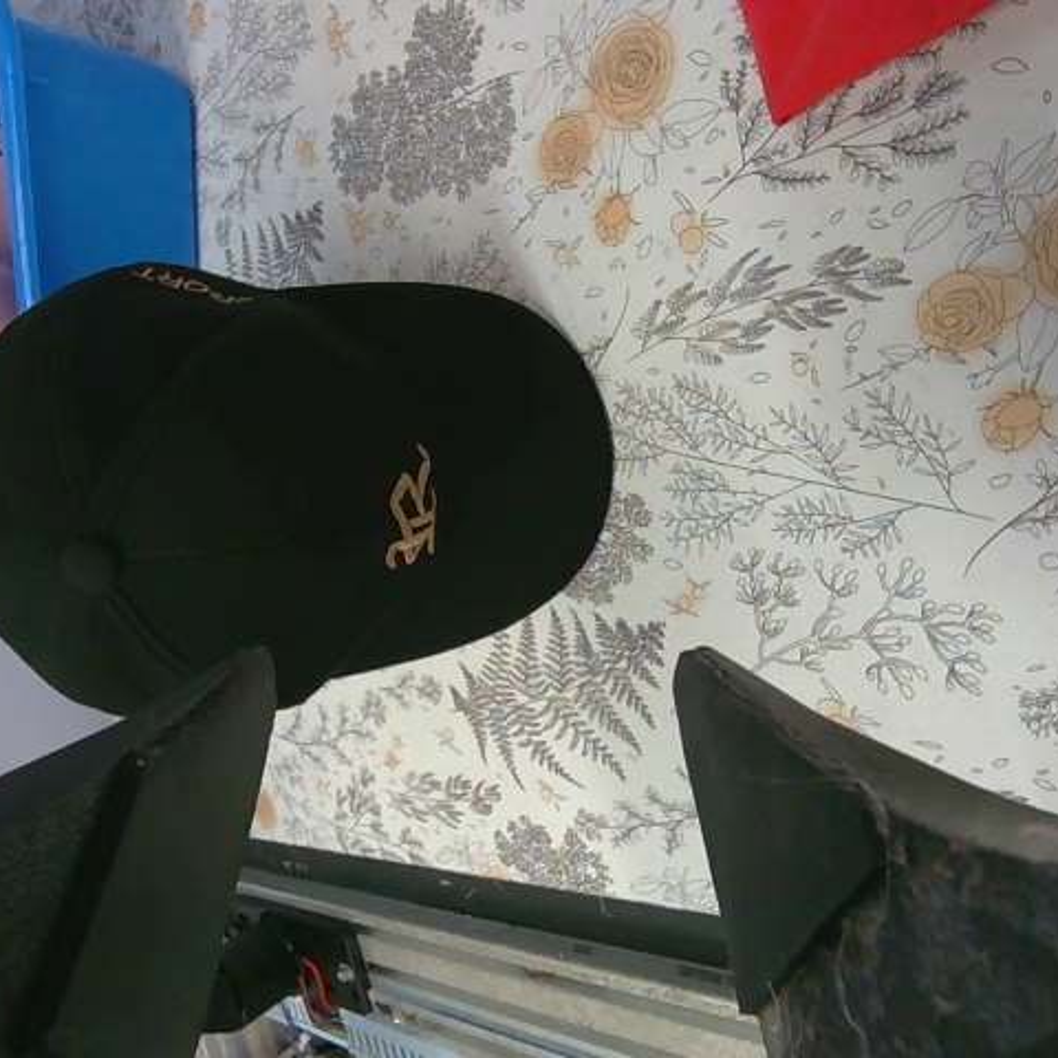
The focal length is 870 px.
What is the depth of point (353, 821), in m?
0.603
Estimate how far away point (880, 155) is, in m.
0.290
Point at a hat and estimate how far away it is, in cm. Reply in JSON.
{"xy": [347, 479], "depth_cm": 29.3}
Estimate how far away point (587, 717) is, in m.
0.435
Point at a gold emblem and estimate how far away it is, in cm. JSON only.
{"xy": [411, 494], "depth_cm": 31.7}
